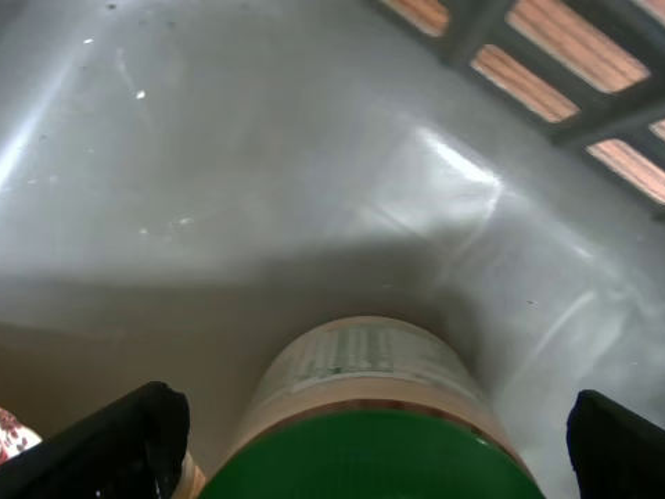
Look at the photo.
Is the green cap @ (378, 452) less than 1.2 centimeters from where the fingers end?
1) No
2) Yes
1) No
